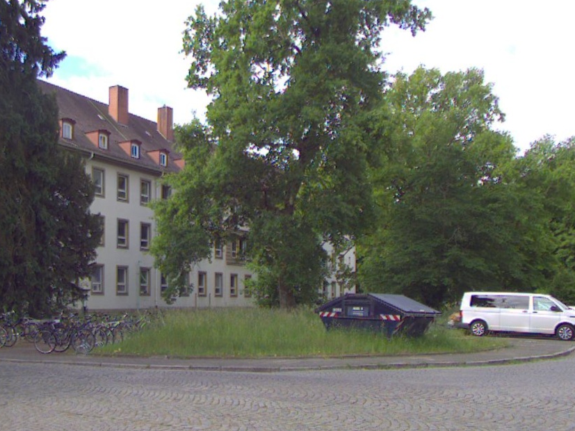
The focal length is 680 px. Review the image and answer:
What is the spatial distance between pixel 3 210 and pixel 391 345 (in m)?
16.1

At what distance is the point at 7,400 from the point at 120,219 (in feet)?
148

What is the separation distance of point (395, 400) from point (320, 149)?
2810 centimetres

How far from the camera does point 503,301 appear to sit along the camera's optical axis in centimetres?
3290

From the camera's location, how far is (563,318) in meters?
32.1

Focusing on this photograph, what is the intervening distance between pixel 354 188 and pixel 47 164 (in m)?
18.4

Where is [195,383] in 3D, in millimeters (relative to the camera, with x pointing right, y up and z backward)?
(-1486, -2614, -10927)

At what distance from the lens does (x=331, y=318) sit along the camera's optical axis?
2240 centimetres

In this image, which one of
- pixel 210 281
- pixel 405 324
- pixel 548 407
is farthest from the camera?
pixel 210 281

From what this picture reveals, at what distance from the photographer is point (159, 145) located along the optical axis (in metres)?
59.3

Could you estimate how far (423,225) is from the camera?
50.7 meters

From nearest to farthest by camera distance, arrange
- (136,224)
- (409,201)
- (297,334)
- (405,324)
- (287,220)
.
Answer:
(297,334), (405,324), (287,220), (409,201), (136,224)

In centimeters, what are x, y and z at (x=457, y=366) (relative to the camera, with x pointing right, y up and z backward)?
(354, -311, -1538)

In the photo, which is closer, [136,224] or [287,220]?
[287,220]

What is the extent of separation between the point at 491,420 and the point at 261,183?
3715 centimetres

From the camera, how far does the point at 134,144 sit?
56.2 metres

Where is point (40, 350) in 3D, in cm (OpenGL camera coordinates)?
(-677, -356, -1791)

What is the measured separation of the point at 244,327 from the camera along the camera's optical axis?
19667 mm

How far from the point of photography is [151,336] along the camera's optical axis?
1904 centimetres

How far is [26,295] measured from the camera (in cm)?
2713

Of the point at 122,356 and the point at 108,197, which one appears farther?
the point at 108,197

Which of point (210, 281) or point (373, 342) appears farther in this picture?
point (210, 281)

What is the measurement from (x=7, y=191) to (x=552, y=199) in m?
44.8
